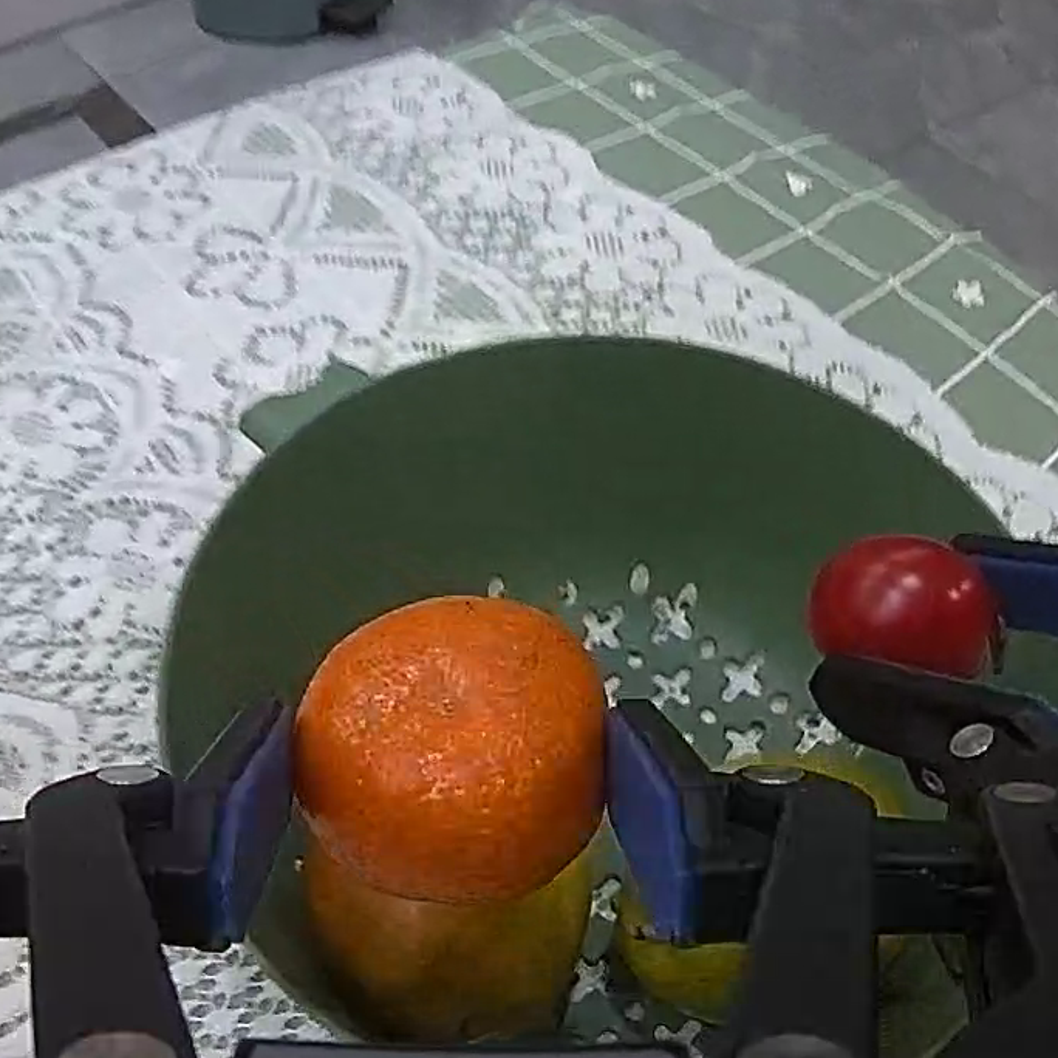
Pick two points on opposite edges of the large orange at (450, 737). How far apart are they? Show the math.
True size ≈ 4.1 cm
Endpoints: (450, 597), (450, 902)
Size in the image = 902 - 597 = 305 px
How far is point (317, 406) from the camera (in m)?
0.275
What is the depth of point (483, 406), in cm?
29.9
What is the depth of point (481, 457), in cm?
30.7
